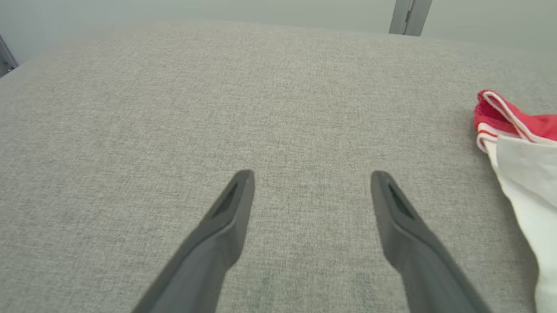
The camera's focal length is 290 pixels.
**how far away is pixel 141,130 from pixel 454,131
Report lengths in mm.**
Somewhere around 236mm.

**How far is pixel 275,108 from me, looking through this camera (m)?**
0.236m or so.

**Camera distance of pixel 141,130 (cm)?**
Somewhere near 22.1cm.

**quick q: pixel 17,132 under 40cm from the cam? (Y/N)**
Y.

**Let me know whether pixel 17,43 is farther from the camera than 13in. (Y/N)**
Y.

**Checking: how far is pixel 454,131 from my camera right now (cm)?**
Roughly 21.1cm from the viewpoint.

